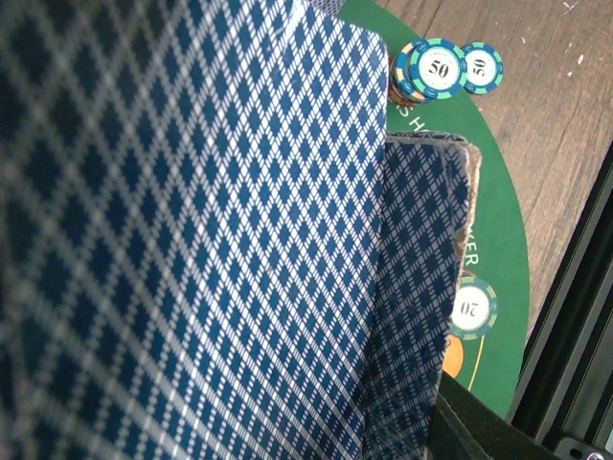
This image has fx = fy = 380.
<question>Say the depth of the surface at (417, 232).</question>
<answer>Roughly 6.5 cm.</answer>
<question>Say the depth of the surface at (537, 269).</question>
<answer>Roughly 29.4 cm.</answer>
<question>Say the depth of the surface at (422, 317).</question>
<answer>Roughly 6.6 cm.</answer>
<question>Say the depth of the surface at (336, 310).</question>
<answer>Roughly 6.8 cm.</answer>
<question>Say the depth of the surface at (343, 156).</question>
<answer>Roughly 6.2 cm.</answer>
